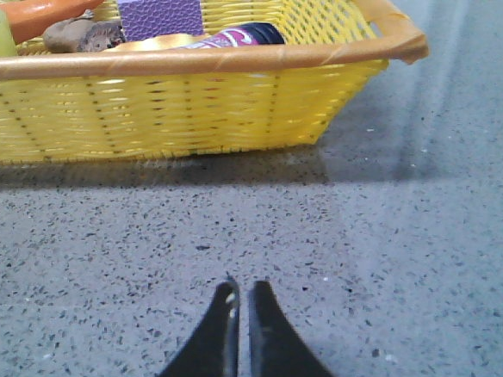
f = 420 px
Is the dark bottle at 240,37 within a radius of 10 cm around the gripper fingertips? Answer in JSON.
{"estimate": false}
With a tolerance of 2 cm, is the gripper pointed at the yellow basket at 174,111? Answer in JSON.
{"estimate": false}
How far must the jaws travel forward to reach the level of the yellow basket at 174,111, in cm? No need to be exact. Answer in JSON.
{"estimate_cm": 10}
